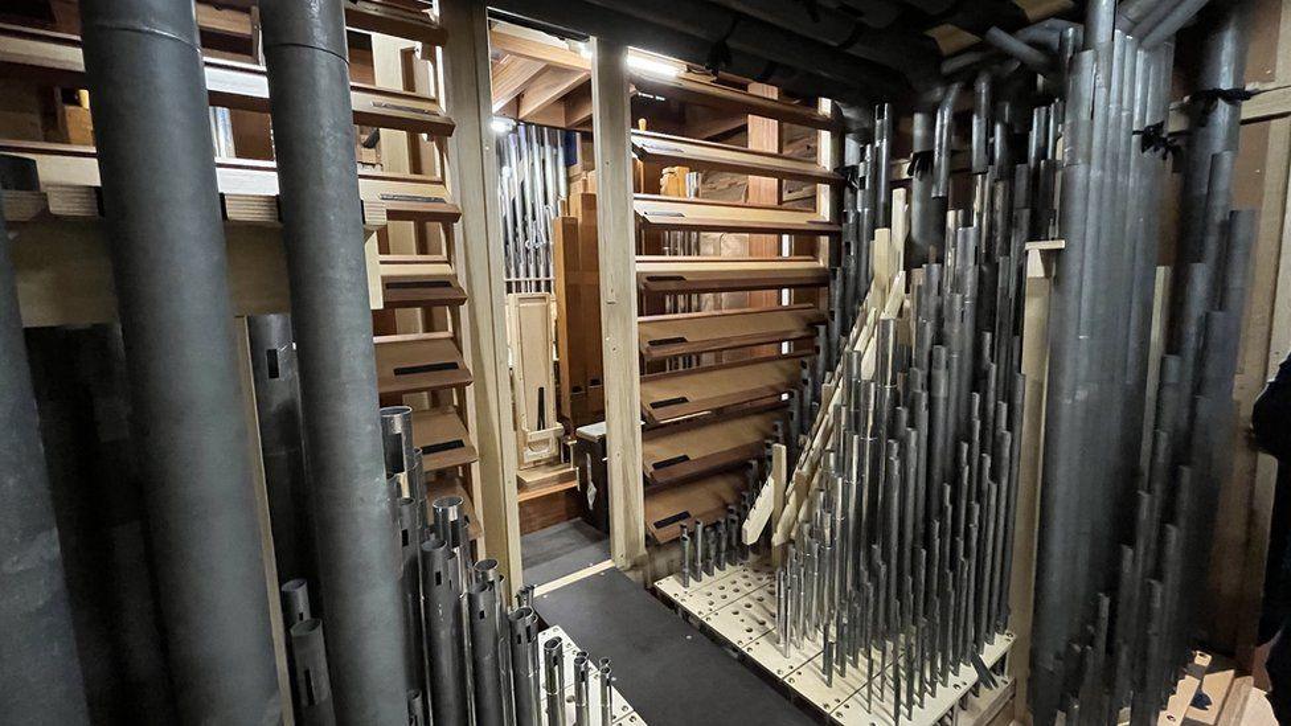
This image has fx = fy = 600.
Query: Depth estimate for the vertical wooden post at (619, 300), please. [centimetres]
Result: Roughly 208.4 centimetres
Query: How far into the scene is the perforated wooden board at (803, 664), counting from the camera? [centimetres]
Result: Roughly 175.2 centimetres
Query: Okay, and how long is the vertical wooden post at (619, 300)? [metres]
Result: Roughly 1.841 metres
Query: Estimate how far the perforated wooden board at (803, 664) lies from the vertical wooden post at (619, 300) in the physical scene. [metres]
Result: Roughly 1.279 metres
